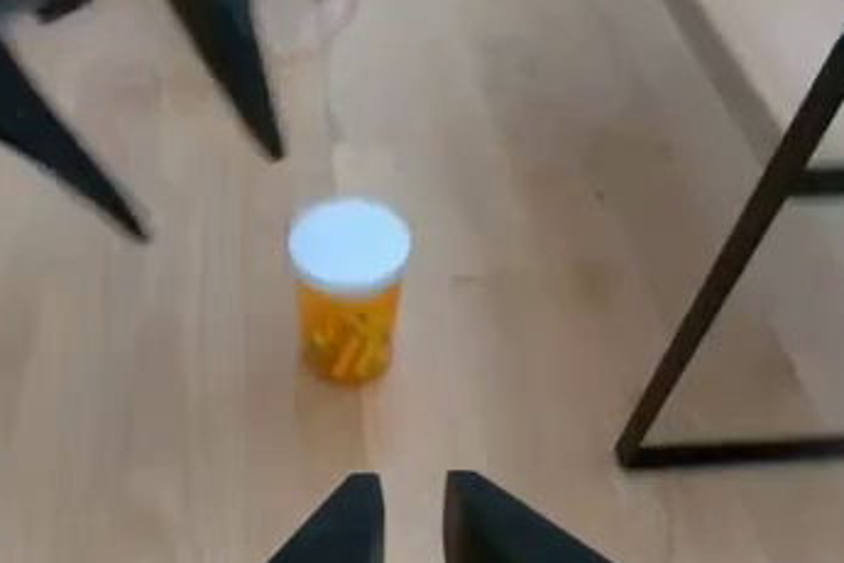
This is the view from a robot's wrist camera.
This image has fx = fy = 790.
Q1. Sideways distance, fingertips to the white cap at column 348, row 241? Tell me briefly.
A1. 0.5 cm to the left, roughly.

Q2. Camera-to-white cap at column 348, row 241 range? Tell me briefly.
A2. Around 29.0 cm.

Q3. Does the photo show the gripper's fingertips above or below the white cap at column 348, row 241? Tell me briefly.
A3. In the photo, the gripper's fingertips are below the white cap at column 348, row 241.

